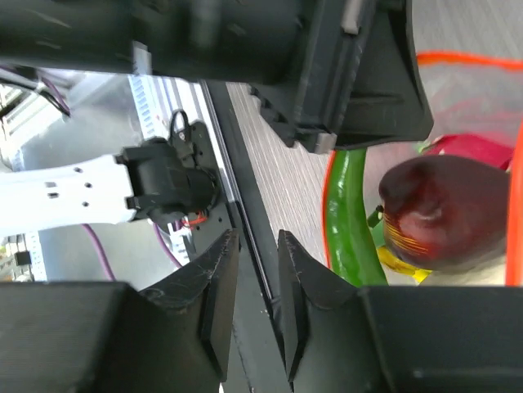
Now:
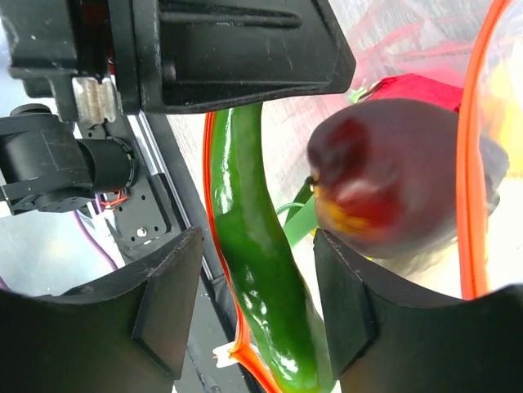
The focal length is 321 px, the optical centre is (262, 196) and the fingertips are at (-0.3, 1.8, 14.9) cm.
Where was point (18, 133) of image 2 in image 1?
[147, 158]
